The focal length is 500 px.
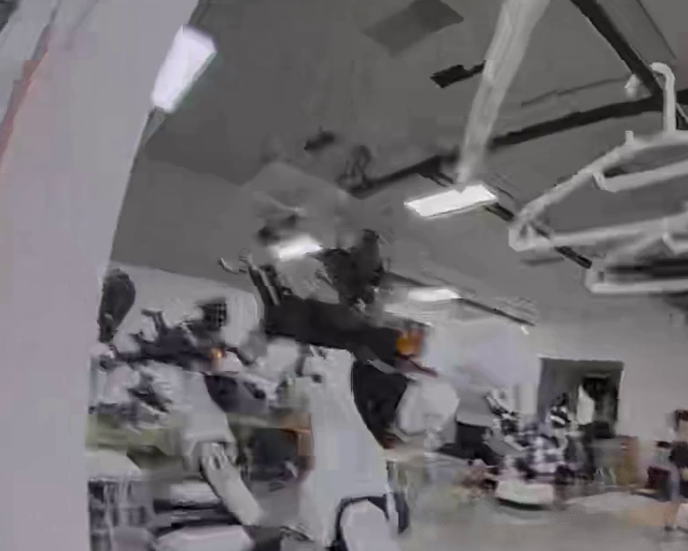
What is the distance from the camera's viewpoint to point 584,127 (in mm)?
5005

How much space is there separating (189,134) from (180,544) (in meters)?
5.09

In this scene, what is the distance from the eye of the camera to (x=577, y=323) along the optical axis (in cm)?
646.2

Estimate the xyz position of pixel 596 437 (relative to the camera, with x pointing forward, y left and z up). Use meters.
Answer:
(5.704, -3.249, -2.070)

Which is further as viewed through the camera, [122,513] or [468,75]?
[468,75]

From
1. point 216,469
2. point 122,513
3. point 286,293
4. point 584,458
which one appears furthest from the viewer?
point 584,458

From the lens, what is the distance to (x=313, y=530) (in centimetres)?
131.7

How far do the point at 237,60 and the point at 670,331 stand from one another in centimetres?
620.9

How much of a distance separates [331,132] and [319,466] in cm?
517.8

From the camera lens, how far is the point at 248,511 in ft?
8.06

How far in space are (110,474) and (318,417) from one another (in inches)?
47.69

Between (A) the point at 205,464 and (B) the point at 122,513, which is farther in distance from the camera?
(B) the point at 122,513

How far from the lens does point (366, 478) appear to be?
1.33m

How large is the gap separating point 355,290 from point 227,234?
5700 mm

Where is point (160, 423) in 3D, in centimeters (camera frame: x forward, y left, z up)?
(354.3, 139.4, -98.0)

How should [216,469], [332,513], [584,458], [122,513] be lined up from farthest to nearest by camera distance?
1. [584,458]
2. [122,513]
3. [216,469]
4. [332,513]

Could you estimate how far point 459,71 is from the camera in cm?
496.6

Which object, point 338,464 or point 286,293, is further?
point 338,464

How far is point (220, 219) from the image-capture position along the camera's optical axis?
685.1 centimetres

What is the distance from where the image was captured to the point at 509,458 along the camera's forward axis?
5.96 metres

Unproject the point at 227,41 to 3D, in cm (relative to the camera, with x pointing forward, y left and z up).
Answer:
(494.9, 132.5, 239.4)

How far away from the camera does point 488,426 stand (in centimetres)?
621.6

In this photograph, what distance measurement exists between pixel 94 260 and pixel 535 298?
6607 mm
